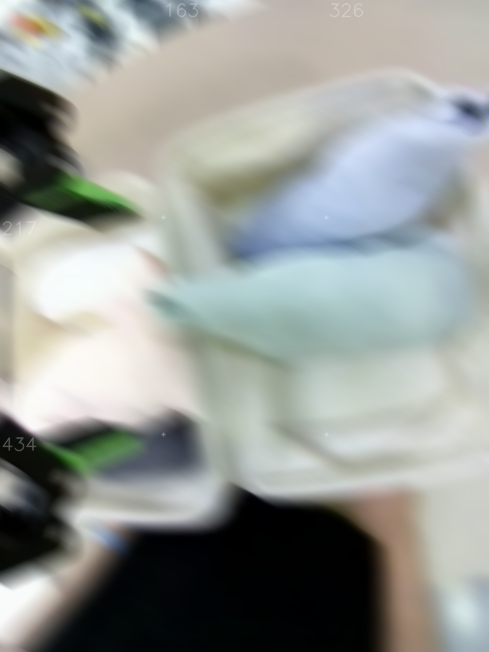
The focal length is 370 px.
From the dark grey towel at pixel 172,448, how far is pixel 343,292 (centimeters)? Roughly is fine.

23 centimeters or so.

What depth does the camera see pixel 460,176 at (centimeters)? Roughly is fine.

The camera is 21 centimeters from pixel 460,176.

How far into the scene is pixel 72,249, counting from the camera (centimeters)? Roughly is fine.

Roughly 35 centimeters from the viewpoint.

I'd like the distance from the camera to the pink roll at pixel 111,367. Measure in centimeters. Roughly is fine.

26 centimeters or so.

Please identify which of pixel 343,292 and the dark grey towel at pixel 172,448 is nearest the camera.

Pixel 343,292.

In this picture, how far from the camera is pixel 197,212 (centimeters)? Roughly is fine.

It's 27 centimeters away.

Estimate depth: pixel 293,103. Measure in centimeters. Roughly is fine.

Depth: 22 centimeters.

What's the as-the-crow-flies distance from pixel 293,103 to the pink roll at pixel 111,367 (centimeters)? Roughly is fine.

Close to 23 centimeters.

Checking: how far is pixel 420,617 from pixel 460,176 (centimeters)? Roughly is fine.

Close to 37 centimeters.

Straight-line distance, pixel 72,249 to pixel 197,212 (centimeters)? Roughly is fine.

16 centimeters or so.

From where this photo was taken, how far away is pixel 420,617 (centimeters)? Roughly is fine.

23 centimeters or so.

